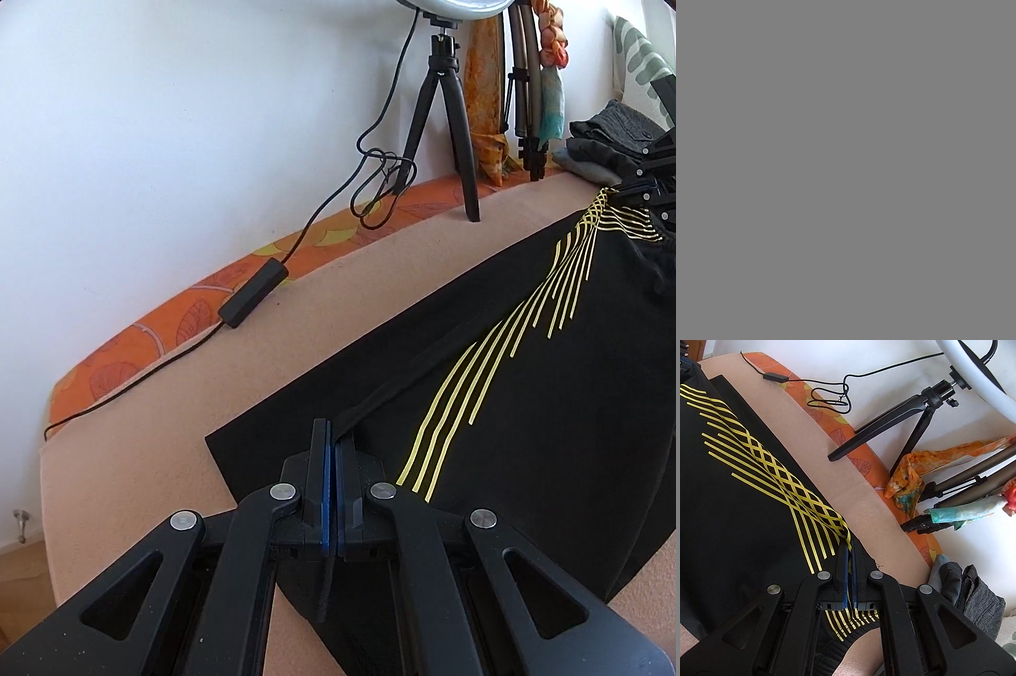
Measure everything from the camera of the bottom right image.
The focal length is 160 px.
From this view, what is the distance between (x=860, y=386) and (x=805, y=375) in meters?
0.17

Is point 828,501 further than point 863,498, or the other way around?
point 863,498

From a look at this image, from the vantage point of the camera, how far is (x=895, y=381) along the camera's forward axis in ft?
0.66

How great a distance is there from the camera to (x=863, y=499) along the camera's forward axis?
237mm

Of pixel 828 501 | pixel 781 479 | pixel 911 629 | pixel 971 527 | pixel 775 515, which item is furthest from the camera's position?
pixel 971 527

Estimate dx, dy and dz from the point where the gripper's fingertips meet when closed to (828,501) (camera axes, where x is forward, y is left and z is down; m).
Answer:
(0.072, 0.024, -0.041)

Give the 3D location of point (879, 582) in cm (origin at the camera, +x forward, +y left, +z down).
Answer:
(7.0, -1.5, 3.6)

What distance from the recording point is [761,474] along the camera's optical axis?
0.456ft

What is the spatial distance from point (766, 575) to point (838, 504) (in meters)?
0.13

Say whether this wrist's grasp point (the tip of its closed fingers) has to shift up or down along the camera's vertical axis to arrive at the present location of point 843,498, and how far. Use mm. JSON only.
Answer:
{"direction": "up", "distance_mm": 46}

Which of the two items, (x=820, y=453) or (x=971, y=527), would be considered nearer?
(x=820, y=453)

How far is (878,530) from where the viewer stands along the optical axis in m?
0.23

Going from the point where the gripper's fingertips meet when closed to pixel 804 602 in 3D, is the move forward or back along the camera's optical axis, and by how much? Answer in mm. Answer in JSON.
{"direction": "back", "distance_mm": 74}

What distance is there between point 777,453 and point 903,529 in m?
0.22

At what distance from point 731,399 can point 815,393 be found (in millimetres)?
197

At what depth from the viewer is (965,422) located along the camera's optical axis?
17.5 cm

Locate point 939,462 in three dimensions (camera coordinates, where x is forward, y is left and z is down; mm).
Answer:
(222, -149, -73)

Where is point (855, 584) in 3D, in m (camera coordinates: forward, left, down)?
(0.074, -0.004, 0.039)

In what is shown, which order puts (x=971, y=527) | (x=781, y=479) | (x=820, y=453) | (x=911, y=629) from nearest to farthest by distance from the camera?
(x=911, y=629)
(x=781, y=479)
(x=820, y=453)
(x=971, y=527)

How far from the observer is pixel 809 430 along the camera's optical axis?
232mm

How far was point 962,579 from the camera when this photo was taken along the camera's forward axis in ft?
0.69

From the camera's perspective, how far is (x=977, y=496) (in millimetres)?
155

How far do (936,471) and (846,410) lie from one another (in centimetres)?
21.6

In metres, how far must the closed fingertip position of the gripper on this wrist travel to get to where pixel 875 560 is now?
0.10

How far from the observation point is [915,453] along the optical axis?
0.24 meters

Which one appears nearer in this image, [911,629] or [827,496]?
[911,629]

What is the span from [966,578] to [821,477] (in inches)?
11.87
